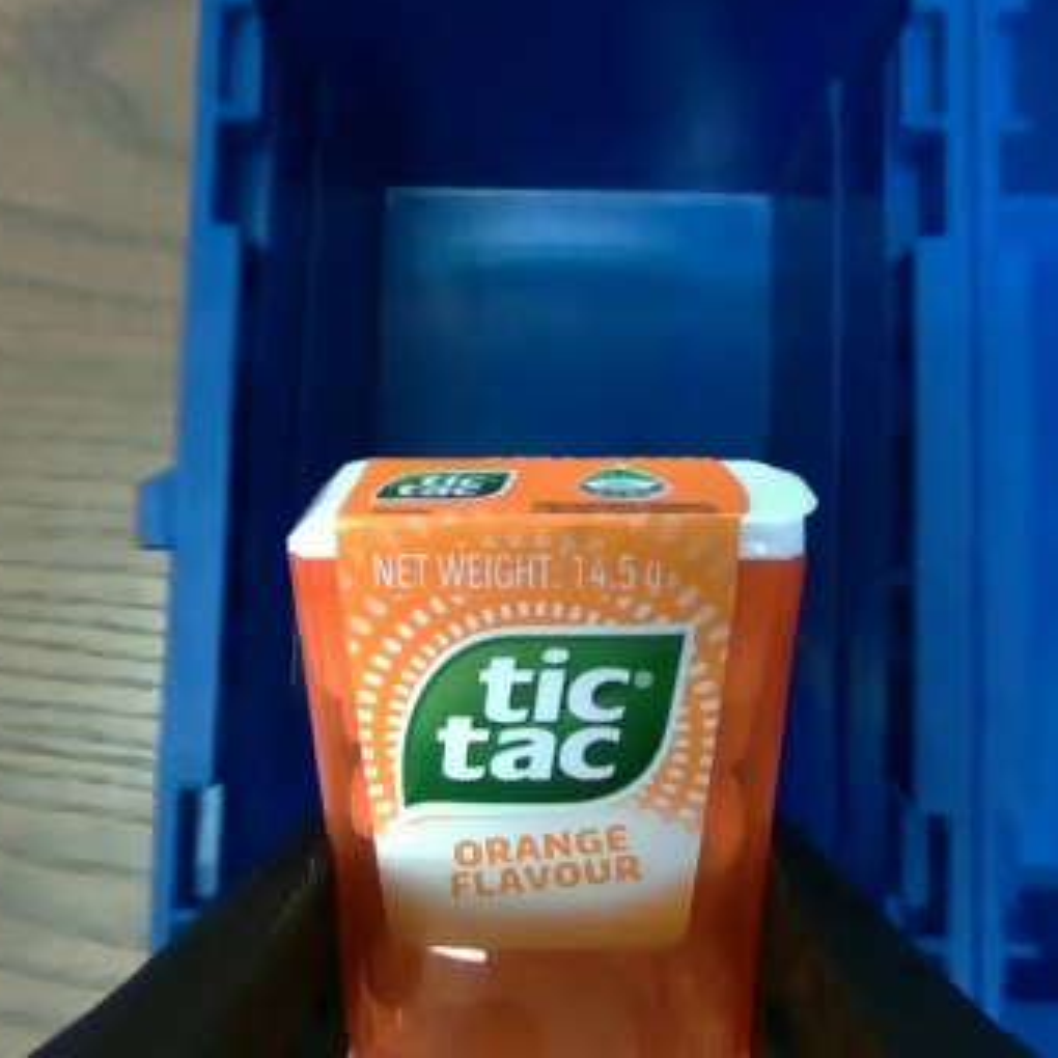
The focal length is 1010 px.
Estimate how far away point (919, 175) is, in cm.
12.7
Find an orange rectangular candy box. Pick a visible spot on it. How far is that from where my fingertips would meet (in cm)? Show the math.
Where the fingertips would meet: at (531, 874), depth ≈ 9.6 cm
Orange rectangular candy box: at (546, 602), depth ≈ 6.7 cm
Ahead = object depth - fingertip depth = 6.7 - 9.6 = -2.9 cm
Right of the fingertips ≈ 0.1 cm
Down from the fingertips ≈ -2.9 cm
Distance = √(ahead² + right² + down²) = √((-2.9)² + 0.1² + (-2.9)²) = 4.1 cm
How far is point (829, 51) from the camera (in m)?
0.154
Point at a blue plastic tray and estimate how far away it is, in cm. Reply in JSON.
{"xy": [947, 166], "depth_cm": 12.3}
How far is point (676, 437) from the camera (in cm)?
20.2
